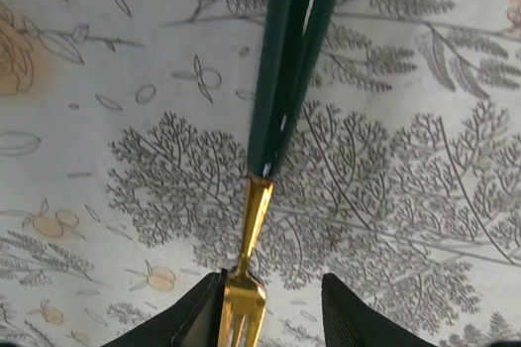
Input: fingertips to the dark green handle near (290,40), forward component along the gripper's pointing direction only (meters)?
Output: approximately 0.018 meters
